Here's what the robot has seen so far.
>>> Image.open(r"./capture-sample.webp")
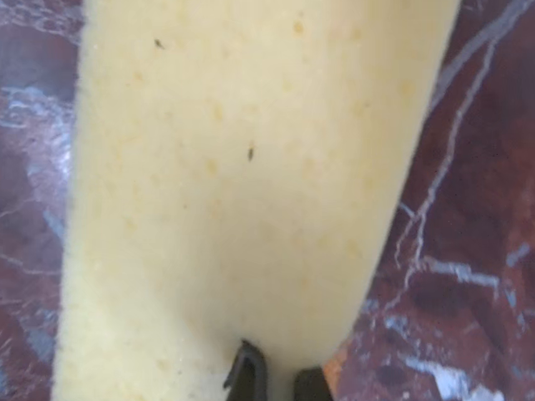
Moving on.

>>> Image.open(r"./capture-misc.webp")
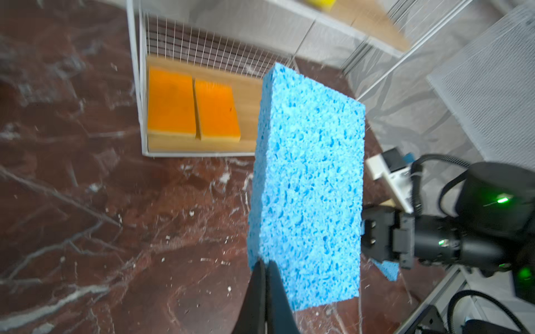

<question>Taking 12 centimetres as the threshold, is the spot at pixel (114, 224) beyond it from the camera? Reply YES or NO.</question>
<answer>YES</answer>
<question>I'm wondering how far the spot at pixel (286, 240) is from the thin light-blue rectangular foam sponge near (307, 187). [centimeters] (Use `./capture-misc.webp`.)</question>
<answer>The distance is about 2.8 centimetres.</answer>
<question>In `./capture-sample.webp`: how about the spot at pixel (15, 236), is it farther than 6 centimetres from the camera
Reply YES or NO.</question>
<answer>YES</answer>
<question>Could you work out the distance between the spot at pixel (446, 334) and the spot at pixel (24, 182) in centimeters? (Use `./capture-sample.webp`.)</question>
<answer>Close to 13.2 centimetres.</answer>
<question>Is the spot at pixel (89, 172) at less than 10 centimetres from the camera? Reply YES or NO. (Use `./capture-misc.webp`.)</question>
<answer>NO</answer>
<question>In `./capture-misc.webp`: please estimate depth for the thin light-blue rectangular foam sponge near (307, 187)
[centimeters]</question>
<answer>About 10.3 centimetres from the camera.</answer>
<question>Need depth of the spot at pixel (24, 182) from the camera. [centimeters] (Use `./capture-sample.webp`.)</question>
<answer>About 11.9 centimetres.</answer>
